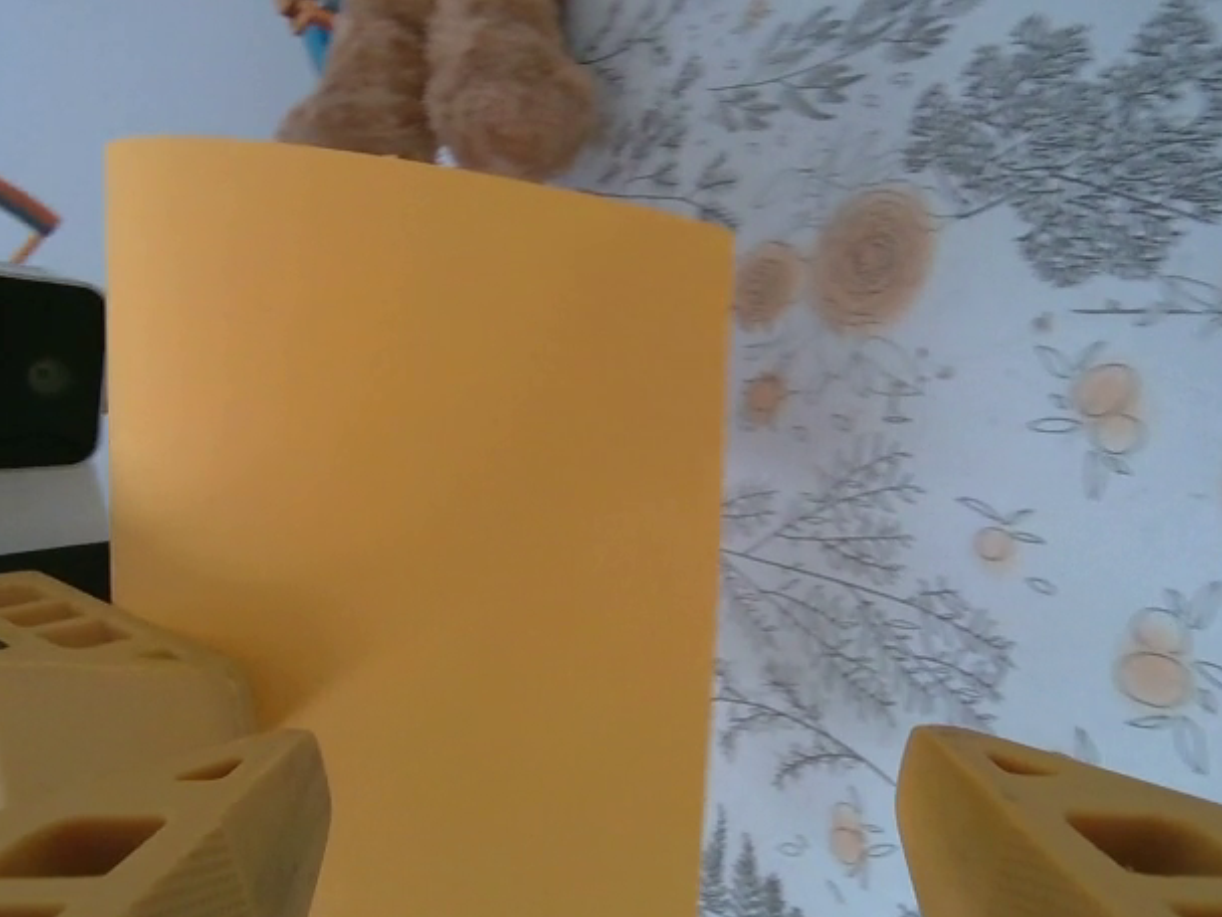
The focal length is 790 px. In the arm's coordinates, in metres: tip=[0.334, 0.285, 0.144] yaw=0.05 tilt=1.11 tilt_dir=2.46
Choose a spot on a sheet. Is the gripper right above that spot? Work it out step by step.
Sheet: pixel (419, 541)
Where the gripper would land: (1130, 701)
Error right in the picture ~ -0.037 m
Error up in the picture ~ 0.030 m
Picture right, in the arm's axes = (cos(yaw), sin(yaw)) = (cos(0.05), sin(0.05)) = (0.999, 0.050)
Picture up, in the arm's axes = (-sin(yaw), cos(yaw)) = (-0.050, 0.999)
Move = error right * picture right + error up * picture up = -0.037 * (0.999, 0.050) + 0.030 * (-0.050, 0.999) = (-0.038, 0.028) m
Goal = tip + move = (0.334, 0.285) + (-0.038, 0.028) = (0.296, 0.313) m
Length of the move = sqrt((-0.038)**2 + 0.028**2) = 0.047 m
Lined up (within 0.02 m)? 0.047 >= 0.02, so no
